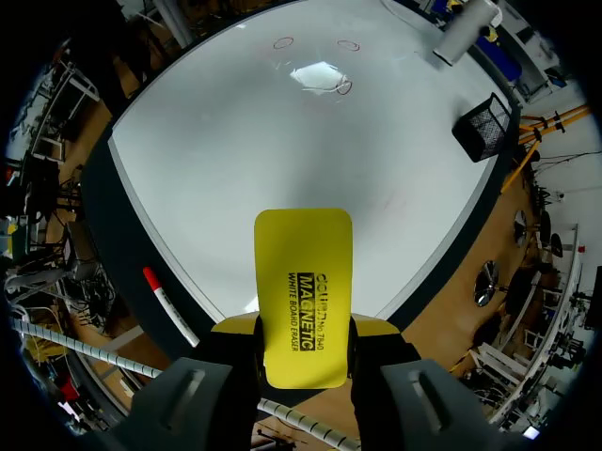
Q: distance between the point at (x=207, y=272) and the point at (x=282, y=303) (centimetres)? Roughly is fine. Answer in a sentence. The point at (x=207, y=272) and the point at (x=282, y=303) are 18 cm apart.
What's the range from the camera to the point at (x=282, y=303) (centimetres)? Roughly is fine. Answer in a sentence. The point at (x=282, y=303) is at a depth of 9 cm.
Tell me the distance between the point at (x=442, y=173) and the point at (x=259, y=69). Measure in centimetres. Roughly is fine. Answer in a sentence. In the real scene, the point at (x=442, y=173) and the point at (x=259, y=69) are separated by 32 cm, point to point.
